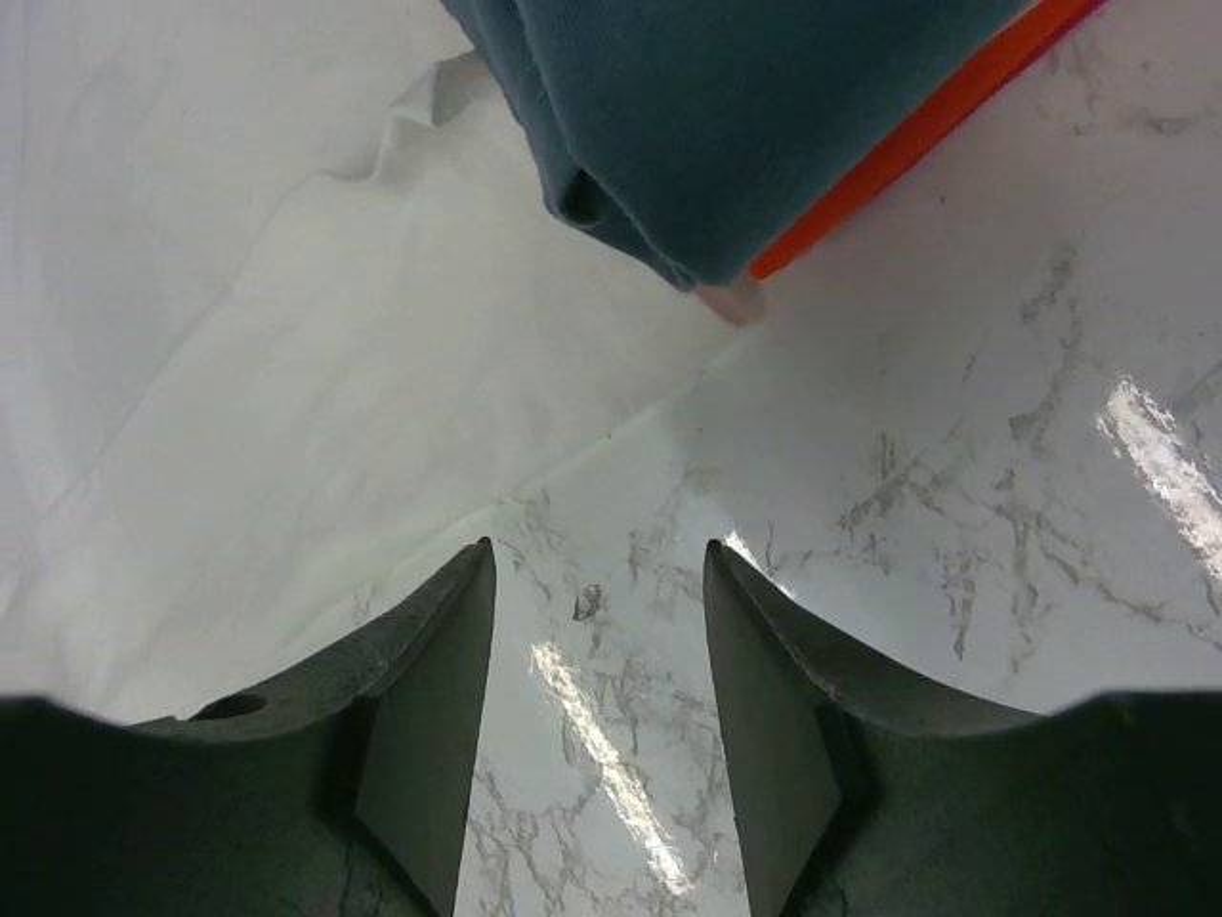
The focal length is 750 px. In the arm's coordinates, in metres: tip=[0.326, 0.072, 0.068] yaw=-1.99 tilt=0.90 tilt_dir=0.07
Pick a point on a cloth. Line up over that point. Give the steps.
Cloth: at (690, 125)
Where the gripper would land: (705, 520)
Error right in the picture ≈ 0.035 m (measured parallel to the ground, though from here the point appears left of the landing spot)
Error up in the picture ≈ 0.068 m
Picture right, in the arm's axes = (cos(yaw), sin(yaw)) = (cos(-1.99), sin(-1.99)) = (-0.407, -0.913)
Picture up, in the arm's axes = (-sin(yaw), cos(yaw)) = (0.913, -0.407)
Move = error right × picture right + error up × picture up = 0.035 × (-0.407, -0.913) + 0.068 × (0.913, -0.407) = (0.048, -0.060) m
Goal = tip + move = (0.326, 0.072) + (0.048, -0.060) = (0.374, 0.012) m
Distance to move = √(0.048² + (-0.060)²) = 0.077 m
Already lined up (within 0.02 m)? 0.077 ≥ 0.02, so no
